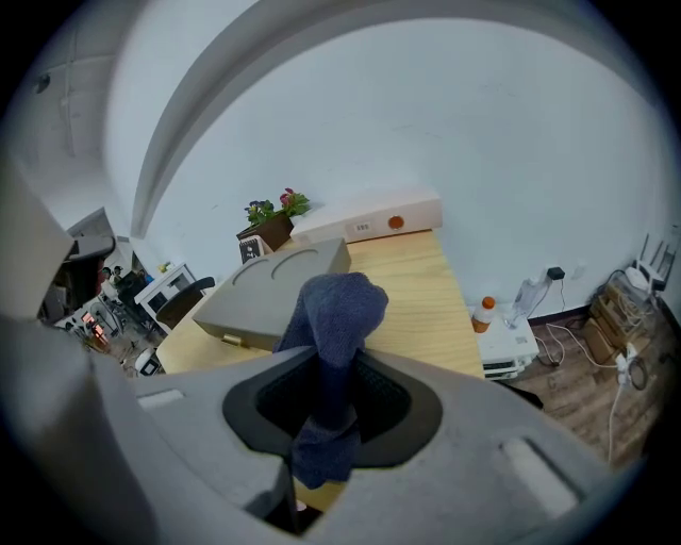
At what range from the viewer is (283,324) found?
0.458ft

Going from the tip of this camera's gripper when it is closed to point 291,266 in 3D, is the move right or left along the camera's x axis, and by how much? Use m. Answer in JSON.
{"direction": "left", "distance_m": 0.065}

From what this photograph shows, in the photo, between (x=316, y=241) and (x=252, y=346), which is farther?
(x=316, y=241)

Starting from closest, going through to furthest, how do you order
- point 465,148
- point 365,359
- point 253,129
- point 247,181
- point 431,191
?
point 365,359
point 431,191
point 465,148
point 253,129
point 247,181

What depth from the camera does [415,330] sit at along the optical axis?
142 mm

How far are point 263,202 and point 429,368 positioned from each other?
0.564 m

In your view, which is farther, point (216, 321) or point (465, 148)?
point (465, 148)

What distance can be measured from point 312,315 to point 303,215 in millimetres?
448

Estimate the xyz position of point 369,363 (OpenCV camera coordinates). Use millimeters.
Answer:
(17, 50, 77)

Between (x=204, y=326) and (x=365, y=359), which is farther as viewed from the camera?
(x=204, y=326)

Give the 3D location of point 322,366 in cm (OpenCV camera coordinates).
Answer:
(-0.9, 5.8, 8.8)

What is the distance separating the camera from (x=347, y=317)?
0.095 m

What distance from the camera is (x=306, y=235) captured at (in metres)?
0.353

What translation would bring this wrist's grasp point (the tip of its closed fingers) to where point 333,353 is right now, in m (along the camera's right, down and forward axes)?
(0.004, -0.003, -0.019)

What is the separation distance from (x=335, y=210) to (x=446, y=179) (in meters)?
0.342

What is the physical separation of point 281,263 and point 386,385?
0.241 m

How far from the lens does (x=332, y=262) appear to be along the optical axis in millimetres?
208

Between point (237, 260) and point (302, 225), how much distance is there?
73.1 cm

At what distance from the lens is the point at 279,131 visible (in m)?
0.424

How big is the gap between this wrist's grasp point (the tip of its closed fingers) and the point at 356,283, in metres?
0.048

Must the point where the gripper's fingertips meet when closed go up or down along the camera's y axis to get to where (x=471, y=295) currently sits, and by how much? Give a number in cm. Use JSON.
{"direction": "down", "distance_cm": 5.9}

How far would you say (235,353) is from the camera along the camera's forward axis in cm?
18.7

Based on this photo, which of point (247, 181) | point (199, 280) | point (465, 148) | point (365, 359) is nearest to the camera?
point (365, 359)

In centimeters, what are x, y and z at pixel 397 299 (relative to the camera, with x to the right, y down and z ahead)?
(7.0, 3.6, 18.2)

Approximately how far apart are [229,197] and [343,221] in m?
0.661

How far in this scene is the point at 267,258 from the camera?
0.307 metres

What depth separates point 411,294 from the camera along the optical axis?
18.1cm
